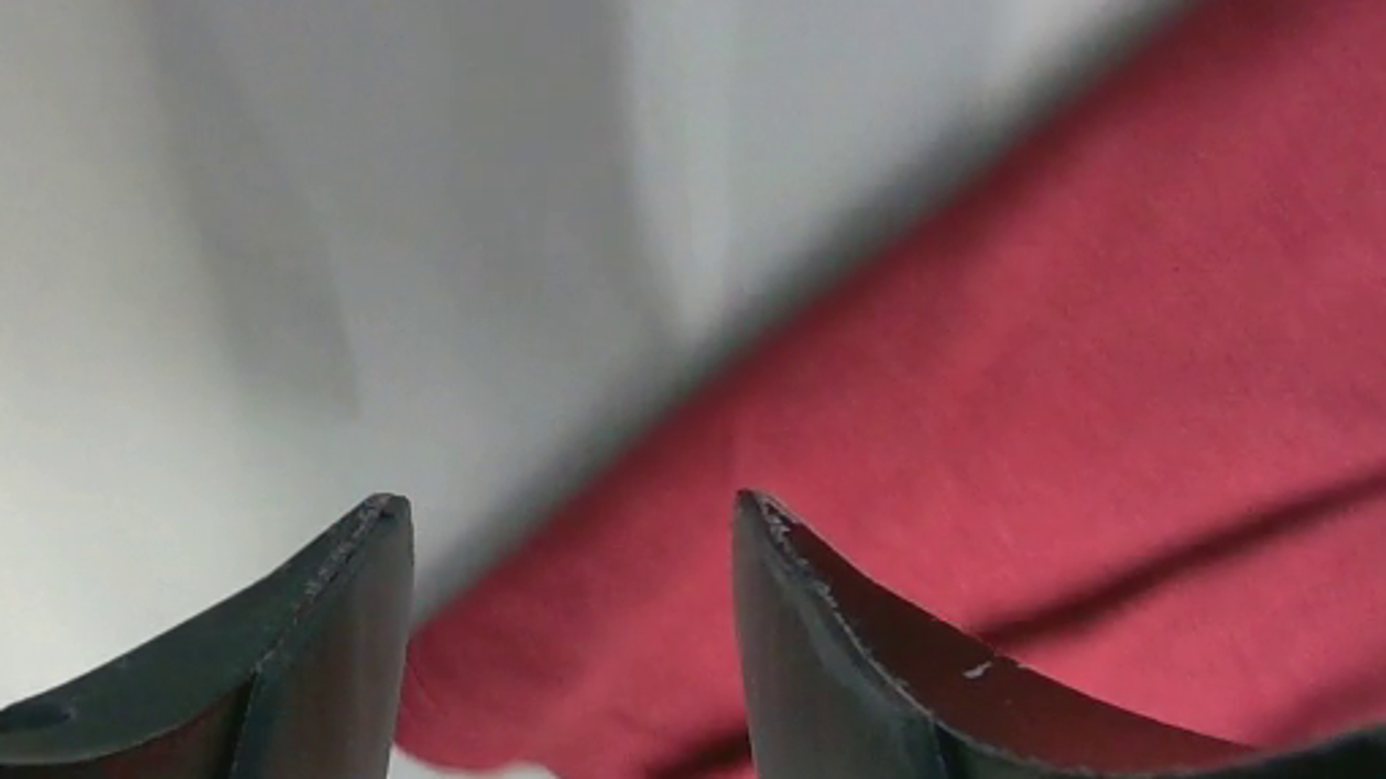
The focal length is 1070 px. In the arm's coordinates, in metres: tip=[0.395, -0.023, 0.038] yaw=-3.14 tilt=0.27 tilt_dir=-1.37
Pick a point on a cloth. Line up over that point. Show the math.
Cloth: pixel (1106, 420)
Where the gripper would land: (575, 443)
Error right in the image ≈ 0.076 m
Error up in the image ≈ 0.010 m
Image right, in the arm's axes = (cos(yaw), sin(yaw)) = (cos(-3.14), sin(-3.14)) = (-1.000, -0.002)
Image up, in the arm's axes = (-sin(yaw), cos(yaw)) = (0.002, -1.000)
Move = error right × image right + error up × image up = 0.076 × (-1.000, -0.002) + 0.010 × (0.002, -1.000) = (-0.076, -0.010) m
Target = tip + move = (0.395, -0.023) + (-0.076, -0.010) = (0.319, -0.033) m
Length of the move = √((-0.076)² + (-0.010)²) = 0.077 m
Lined up before moving (within 0.02 m)? 0.077 ≥ 0.02, so no
